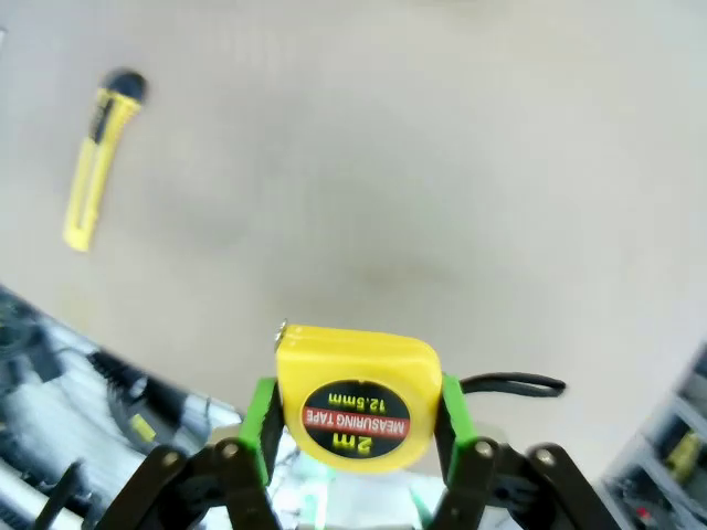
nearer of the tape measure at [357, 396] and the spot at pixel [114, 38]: the tape measure at [357, 396]
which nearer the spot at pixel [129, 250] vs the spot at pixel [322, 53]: the spot at pixel [322, 53]
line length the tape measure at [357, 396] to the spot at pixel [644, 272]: 30.5 cm
